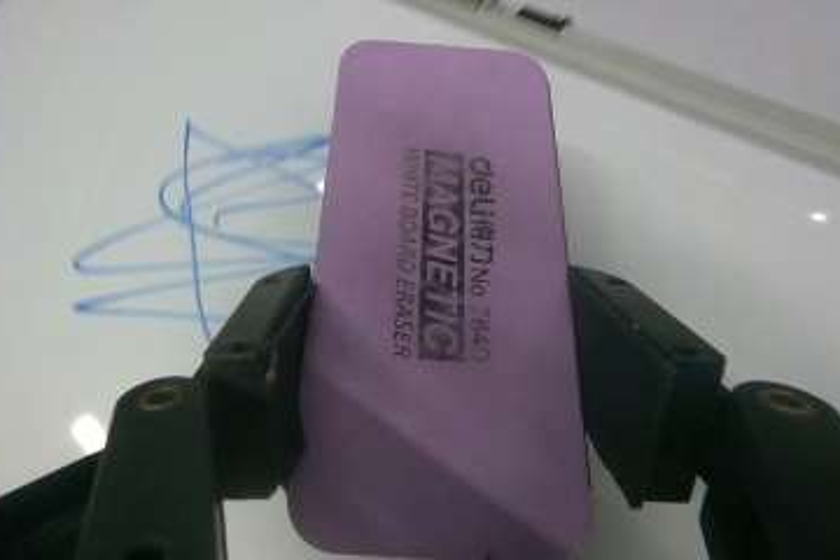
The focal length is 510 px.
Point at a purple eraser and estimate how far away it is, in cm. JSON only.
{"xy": [439, 474], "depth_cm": 8.2}
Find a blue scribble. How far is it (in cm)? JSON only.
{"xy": [234, 185], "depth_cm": 17.6}
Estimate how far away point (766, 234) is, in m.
0.142
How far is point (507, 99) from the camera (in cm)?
11.2
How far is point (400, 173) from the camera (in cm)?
10.1
